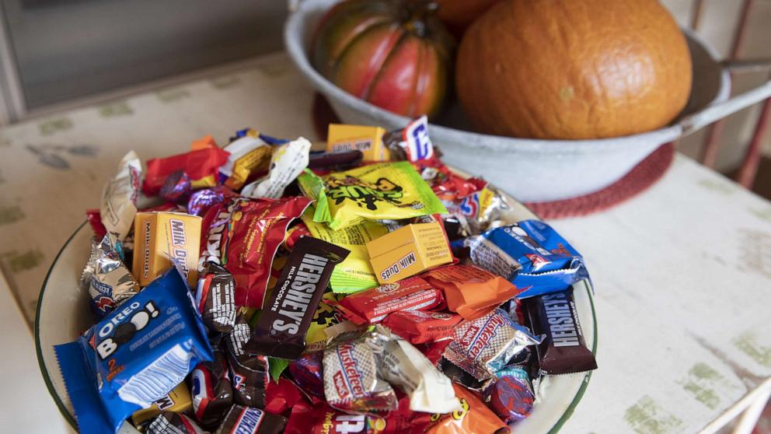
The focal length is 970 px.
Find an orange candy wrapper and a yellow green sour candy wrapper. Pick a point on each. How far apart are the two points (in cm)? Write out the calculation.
Orange candy wrapper: pixel (471, 289), depth ~ 54.8 cm
Yellow green sour candy wrapper: pixel (369, 194), depth ~ 60.0 cm
Offset in the image plane ~ 8.0 cm
Depth offset = 60.0 - 54.8 = 5.2 cm
Total distance = sqrt(offset in the image plane**2 + depth offset**2) = sqrt(8.0**2 + 5.2**2) = 9.5 cm
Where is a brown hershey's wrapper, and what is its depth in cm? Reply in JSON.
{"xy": [294, 299], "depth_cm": 53.3}
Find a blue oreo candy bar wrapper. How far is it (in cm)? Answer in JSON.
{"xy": [527, 257], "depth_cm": 57.2}
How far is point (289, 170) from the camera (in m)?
0.61
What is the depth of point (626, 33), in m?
0.70
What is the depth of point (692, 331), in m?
0.66
